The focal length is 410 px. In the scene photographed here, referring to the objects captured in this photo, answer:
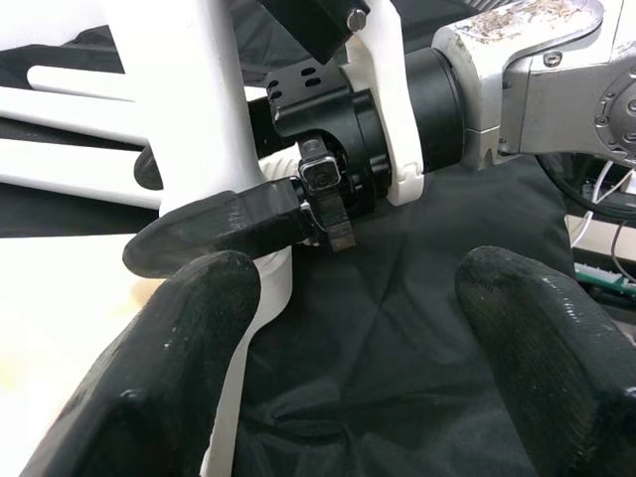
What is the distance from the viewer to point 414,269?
23.8 centimetres

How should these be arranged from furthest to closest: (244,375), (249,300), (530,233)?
(530,233), (244,375), (249,300)

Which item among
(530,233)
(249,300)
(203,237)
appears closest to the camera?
(249,300)

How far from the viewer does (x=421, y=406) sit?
179 mm

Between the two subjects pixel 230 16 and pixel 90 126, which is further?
pixel 90 126

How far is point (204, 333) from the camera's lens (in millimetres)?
69

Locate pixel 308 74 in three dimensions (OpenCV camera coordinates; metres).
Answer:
(-0.006, -0.065, 0.161)

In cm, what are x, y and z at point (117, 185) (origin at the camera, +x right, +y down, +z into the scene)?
(-12.6, -3.2, 24.4)

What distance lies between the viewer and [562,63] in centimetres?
14.0

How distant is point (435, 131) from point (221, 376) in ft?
0.391

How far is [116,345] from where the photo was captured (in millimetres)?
61

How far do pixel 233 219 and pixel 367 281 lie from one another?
110mm

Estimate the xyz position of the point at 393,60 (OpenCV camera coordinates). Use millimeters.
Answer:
(23, -58, 131)

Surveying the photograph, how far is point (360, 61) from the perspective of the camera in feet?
0.452

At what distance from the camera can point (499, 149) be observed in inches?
6.45

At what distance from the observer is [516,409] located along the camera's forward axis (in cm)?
7.5

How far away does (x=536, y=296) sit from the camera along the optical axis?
7.0 centimetres

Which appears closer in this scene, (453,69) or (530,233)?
(453,69)

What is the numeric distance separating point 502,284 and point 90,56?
0.536 meters

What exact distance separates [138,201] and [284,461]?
0.550 feet

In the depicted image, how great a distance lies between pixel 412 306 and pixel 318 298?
0.168 feet

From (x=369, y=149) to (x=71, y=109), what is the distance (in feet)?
0.929
